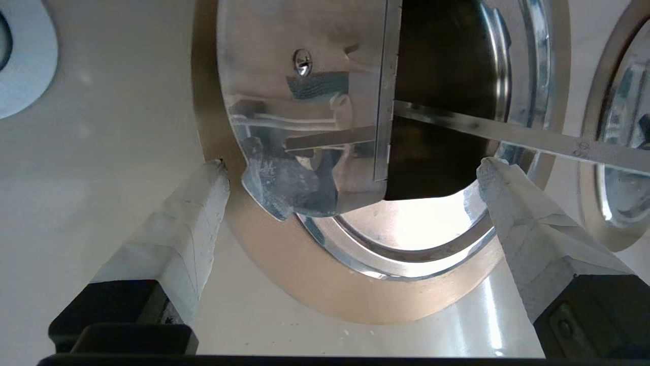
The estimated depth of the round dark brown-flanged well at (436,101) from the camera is 223 mm.
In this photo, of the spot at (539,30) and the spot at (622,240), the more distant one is the spot at (622,240).
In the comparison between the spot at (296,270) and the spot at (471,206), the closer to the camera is the spot at (296,270).
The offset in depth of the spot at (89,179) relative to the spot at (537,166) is -153 mm.
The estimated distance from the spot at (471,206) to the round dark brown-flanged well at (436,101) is 85 mm.
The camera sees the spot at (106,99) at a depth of 129 mm.
